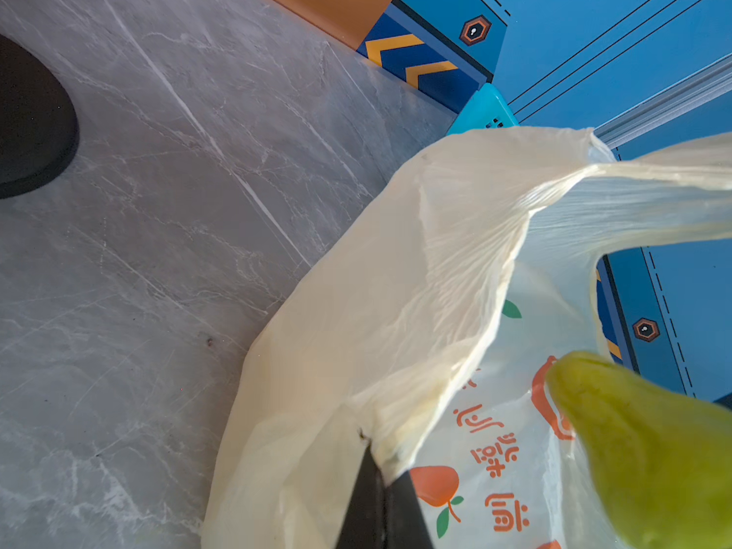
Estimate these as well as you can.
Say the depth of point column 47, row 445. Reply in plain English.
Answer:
About 214mm from the camera.
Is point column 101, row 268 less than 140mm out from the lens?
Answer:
Nope
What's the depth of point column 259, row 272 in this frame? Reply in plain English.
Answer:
I'd estimate 317mm.
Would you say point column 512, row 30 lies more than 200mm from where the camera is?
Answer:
Yep
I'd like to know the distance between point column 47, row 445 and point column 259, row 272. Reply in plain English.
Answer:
Around 172mm.
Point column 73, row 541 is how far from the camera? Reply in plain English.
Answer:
About 209mm.
